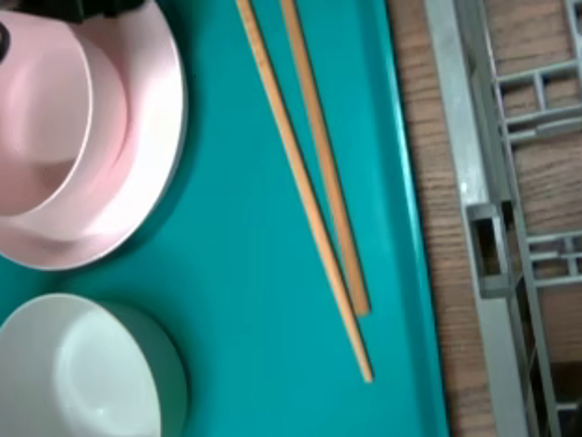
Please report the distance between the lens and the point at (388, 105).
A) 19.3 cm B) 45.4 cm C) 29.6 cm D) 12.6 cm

C) 29.6 cm

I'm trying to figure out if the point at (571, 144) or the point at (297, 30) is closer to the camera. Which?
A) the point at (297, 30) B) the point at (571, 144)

B) the point at (571, 144)

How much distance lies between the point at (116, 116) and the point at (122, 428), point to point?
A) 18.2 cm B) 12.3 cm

A) 18.2 cm

